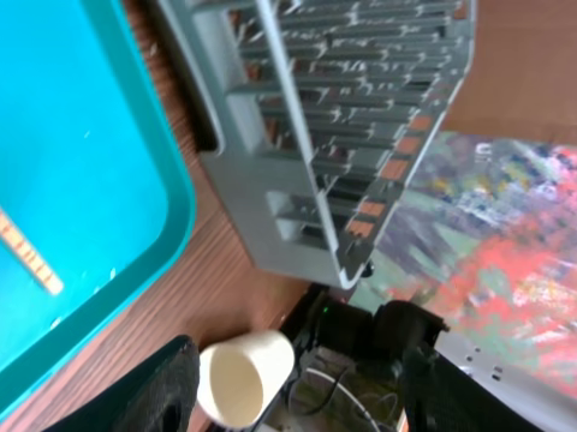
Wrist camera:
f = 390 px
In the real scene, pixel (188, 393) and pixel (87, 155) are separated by 19.5 cm, point to point.
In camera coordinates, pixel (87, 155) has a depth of 23.9 cm.
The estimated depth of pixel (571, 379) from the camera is 101.0 cm.
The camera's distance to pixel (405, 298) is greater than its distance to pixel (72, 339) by 93.1 cm.
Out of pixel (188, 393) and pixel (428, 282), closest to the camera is pixel (188, 393).
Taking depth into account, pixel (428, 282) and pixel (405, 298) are 11.0 cm apart.
